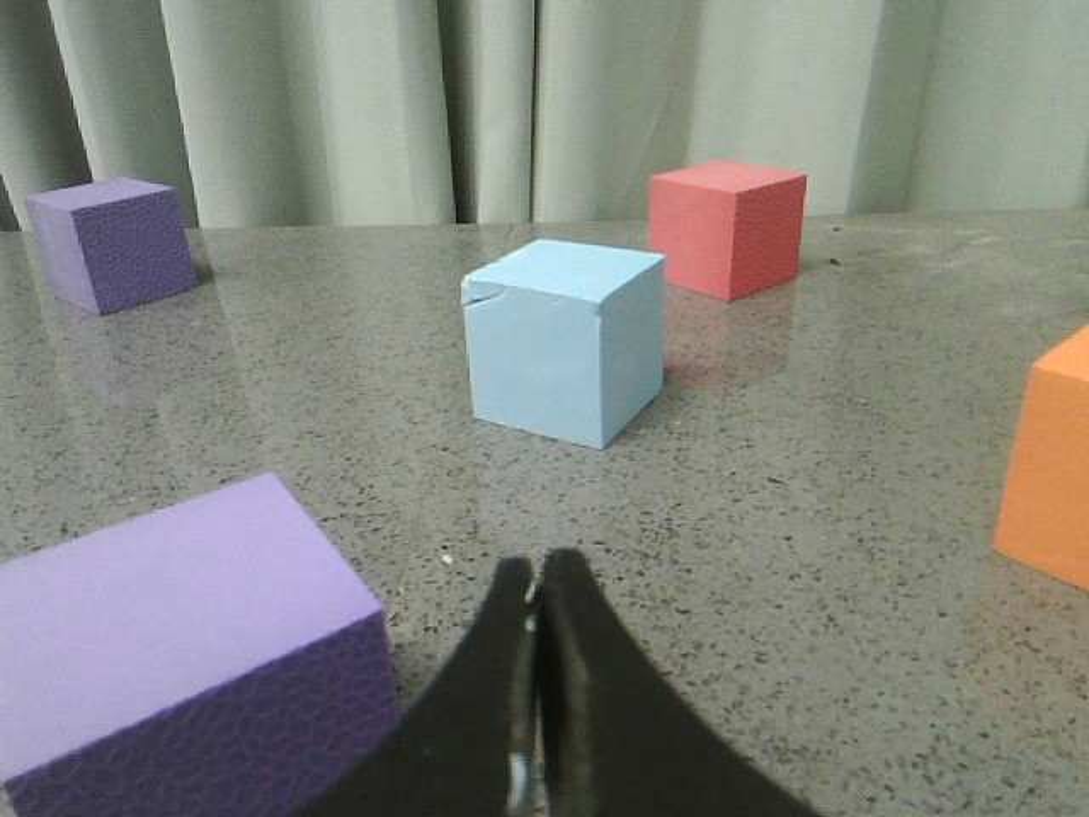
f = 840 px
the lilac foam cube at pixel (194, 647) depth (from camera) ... 14 centimeters.
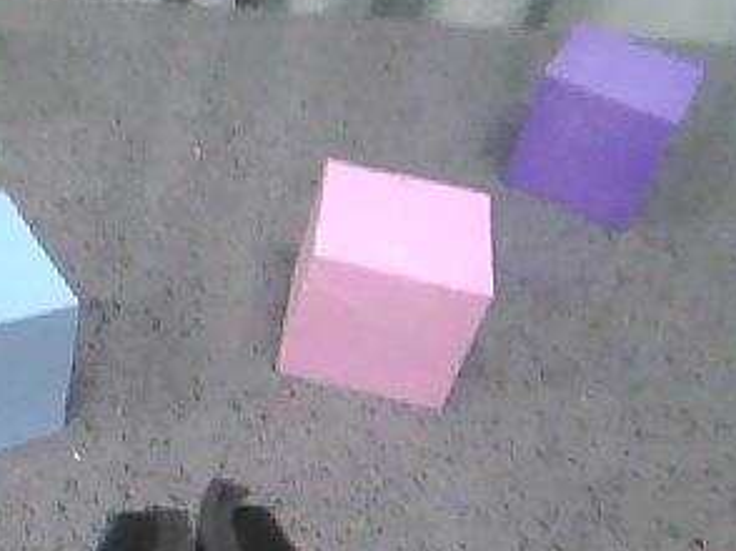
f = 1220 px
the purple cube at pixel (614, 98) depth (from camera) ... 52 centimeters.
